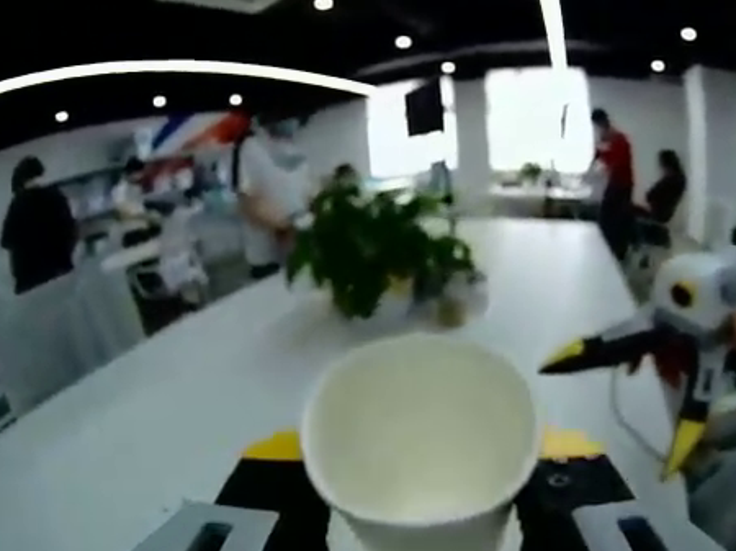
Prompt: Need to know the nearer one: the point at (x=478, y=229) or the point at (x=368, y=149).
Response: point at (x=478, y=229)

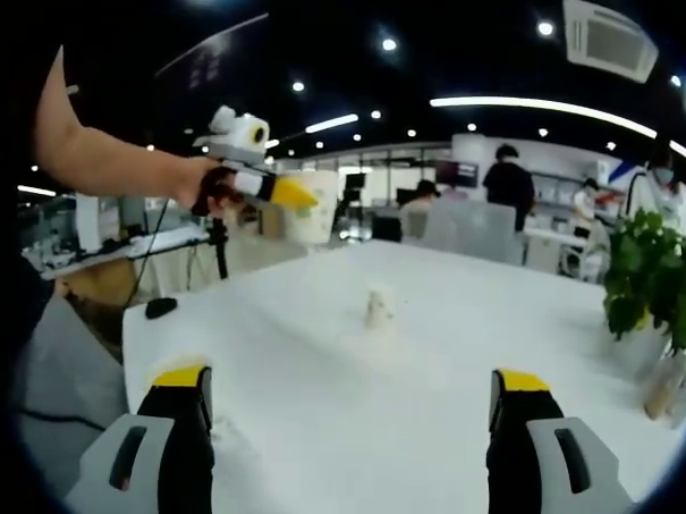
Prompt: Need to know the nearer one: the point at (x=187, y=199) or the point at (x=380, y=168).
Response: point at (x=187, y=199)

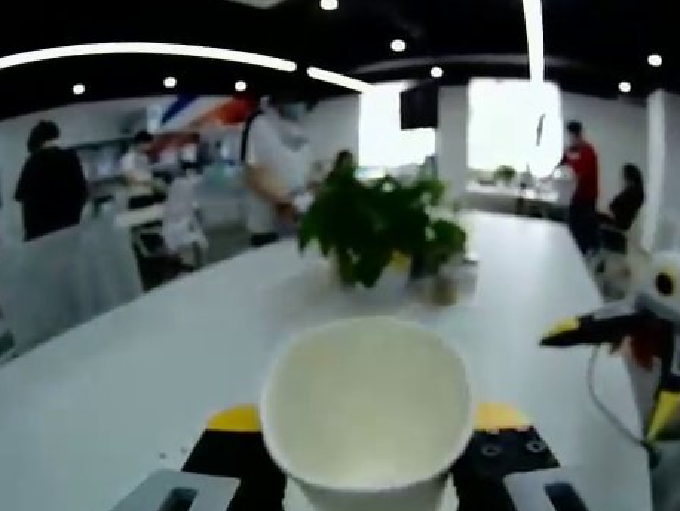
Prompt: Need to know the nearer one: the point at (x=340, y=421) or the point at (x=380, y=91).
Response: point at (x=340, y=421)

